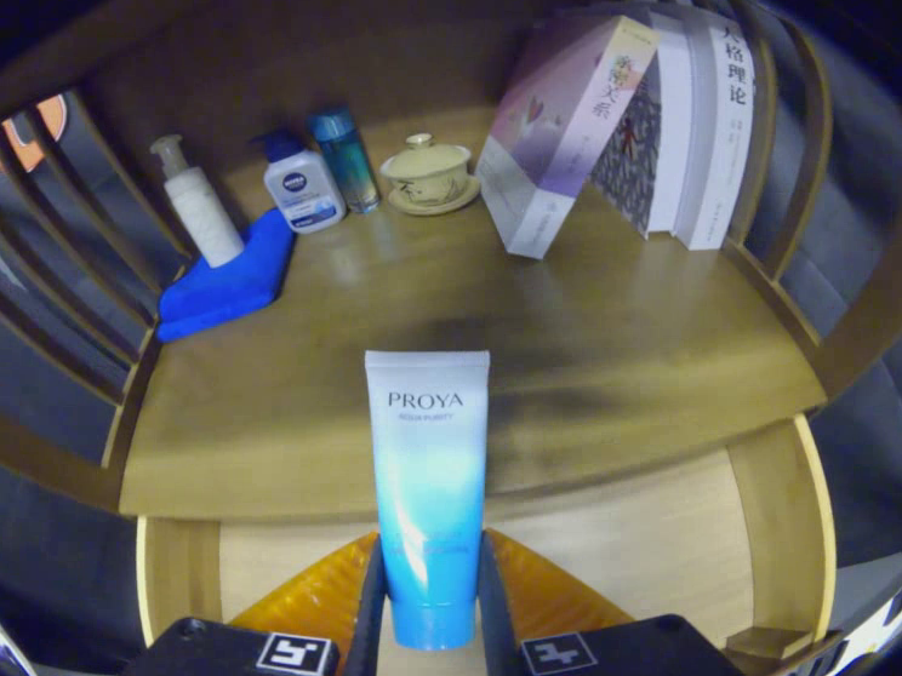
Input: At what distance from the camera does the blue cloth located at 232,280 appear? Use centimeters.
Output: 31.2
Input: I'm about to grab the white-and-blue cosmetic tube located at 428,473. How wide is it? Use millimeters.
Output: 35
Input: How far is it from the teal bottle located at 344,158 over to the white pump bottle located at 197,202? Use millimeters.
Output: 157
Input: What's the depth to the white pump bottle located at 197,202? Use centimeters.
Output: 29.1
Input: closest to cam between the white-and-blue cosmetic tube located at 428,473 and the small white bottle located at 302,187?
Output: white-and-blue cosmetic tube
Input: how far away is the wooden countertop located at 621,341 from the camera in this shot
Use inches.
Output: 8.8
